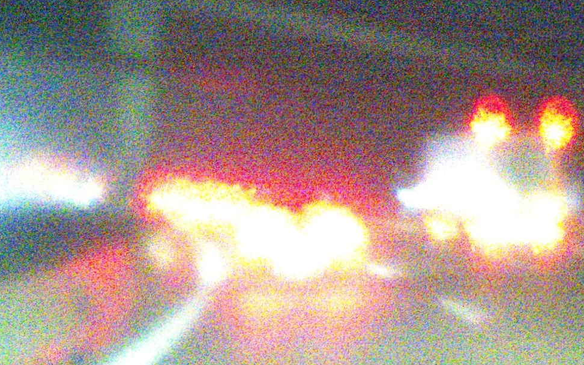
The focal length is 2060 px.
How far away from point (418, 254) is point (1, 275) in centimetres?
1573

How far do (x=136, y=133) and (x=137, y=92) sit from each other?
3.76 feet

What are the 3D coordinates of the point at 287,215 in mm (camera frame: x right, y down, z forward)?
(-87, 576, 35567)

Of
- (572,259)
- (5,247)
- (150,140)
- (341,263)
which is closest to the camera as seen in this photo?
(5,247)

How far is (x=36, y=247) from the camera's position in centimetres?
2337

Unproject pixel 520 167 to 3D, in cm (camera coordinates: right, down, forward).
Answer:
(742, -50, 6671)

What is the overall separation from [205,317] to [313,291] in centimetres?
705

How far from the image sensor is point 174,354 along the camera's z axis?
2225cm

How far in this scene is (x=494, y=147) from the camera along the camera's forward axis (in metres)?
66.8

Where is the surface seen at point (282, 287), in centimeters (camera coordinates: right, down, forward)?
(-15, 179, 3549)

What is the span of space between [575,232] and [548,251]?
1.09 m

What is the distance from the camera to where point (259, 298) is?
3542 cm

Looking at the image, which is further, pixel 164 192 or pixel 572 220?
pixel 572 220

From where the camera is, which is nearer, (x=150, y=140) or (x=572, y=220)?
(x=150, y=140)

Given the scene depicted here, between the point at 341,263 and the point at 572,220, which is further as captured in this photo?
the point at 572,220

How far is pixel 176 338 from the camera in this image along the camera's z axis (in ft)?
78.5

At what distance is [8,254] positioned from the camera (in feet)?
76.6

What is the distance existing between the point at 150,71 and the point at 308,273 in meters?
22.3

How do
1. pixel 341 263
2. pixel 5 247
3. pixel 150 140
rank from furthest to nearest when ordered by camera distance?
pixel 150 140, pixel 341 263, pixel 5 247

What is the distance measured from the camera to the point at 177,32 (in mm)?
56670

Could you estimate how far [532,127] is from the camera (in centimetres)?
6678

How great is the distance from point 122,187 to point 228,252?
21650 mm

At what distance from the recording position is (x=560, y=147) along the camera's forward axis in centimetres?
6678
